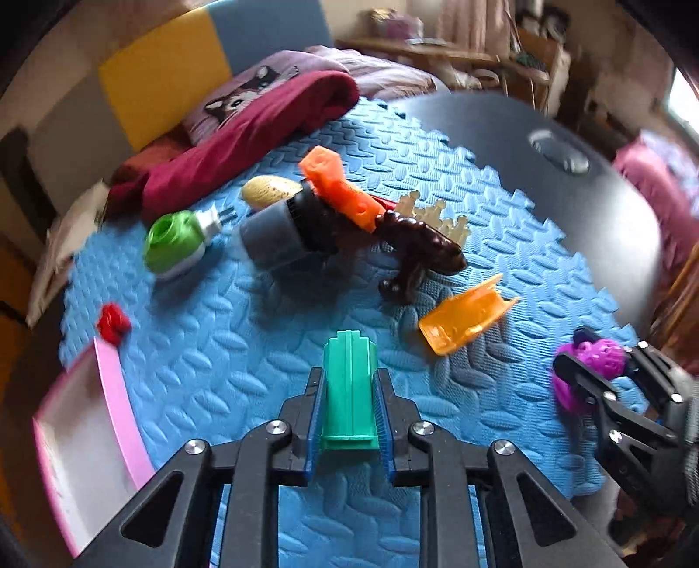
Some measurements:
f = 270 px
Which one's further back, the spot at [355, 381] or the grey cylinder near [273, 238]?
grey cylinder near [273, 238]
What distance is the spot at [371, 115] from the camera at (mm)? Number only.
315
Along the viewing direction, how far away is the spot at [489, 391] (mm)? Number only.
148
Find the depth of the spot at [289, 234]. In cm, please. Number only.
16.3
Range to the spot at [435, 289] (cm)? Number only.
18.2
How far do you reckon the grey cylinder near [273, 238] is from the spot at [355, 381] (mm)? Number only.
102
